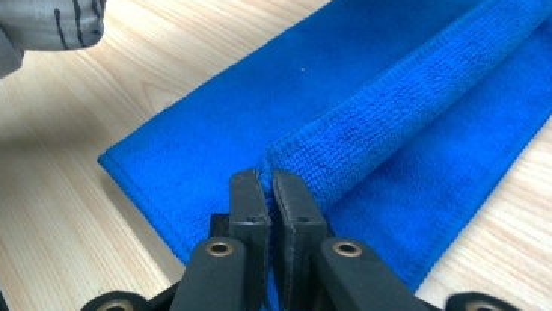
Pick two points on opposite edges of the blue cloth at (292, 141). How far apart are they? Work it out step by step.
True size: about 21.0 cm
Opposite edges: (119, 141), (527, 141)
Apparent size = 527 - 119 = 408 px
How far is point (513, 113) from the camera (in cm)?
17.1
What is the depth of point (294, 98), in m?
0.190
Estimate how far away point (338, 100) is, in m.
0.186
